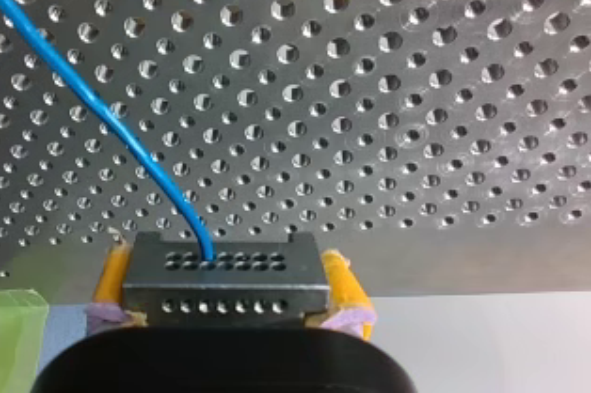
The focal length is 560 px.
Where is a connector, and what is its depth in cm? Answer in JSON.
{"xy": [223, 296], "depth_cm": 11.2}
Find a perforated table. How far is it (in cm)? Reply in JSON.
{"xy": [399, 83], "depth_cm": 23.9}
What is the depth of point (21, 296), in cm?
38.5
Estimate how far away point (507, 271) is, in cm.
31.9
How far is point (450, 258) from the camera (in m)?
0.316
